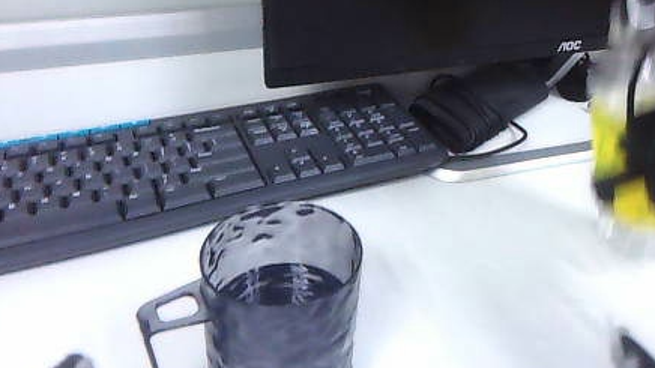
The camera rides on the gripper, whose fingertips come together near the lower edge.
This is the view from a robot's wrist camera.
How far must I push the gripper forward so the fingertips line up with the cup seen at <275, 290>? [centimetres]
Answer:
21cm.
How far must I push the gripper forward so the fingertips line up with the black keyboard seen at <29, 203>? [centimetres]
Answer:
30cm.
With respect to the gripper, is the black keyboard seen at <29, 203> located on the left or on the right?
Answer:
Left.
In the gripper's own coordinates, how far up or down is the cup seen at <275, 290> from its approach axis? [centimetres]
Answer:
19cm down.
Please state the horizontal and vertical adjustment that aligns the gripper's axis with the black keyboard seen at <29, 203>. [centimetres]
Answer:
25cm left / 21cm down.
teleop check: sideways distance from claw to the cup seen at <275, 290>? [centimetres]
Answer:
7cm left.
